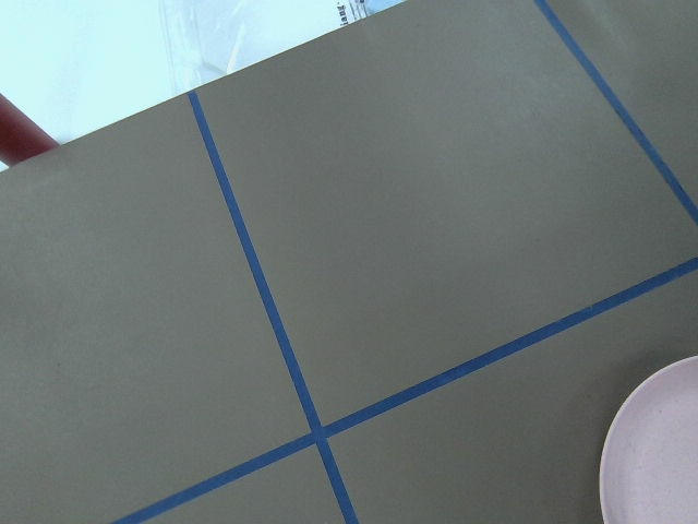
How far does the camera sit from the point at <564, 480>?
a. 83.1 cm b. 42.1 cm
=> b
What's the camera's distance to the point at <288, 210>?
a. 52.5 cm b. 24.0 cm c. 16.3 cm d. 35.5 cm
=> a
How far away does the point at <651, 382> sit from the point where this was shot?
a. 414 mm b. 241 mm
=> a
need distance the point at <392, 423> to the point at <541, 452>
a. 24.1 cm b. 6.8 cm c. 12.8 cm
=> c
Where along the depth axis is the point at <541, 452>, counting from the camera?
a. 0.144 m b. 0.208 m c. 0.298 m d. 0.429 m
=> d
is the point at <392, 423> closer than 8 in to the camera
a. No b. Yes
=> a
